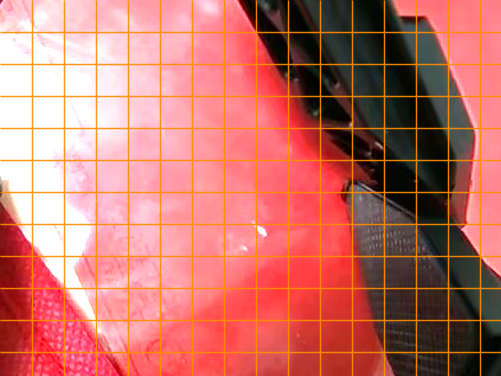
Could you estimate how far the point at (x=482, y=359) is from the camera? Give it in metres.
approximately 0.091 m
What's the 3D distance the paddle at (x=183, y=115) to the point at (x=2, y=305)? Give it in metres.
approximately 0.058 m
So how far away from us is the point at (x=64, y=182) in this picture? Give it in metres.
approximately 0.136 m
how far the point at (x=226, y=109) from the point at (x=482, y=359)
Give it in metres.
approximately 0.079 m
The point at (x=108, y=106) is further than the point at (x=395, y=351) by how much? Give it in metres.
approximately 0.023 m
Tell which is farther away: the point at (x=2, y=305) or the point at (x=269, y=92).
the point at (x=269, y=92)
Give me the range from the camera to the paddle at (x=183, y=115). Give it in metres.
approximately 0.144 m
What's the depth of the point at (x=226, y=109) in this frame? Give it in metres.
approximately 0.147 m
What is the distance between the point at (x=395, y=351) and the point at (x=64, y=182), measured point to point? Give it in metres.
approximately 0.076 m
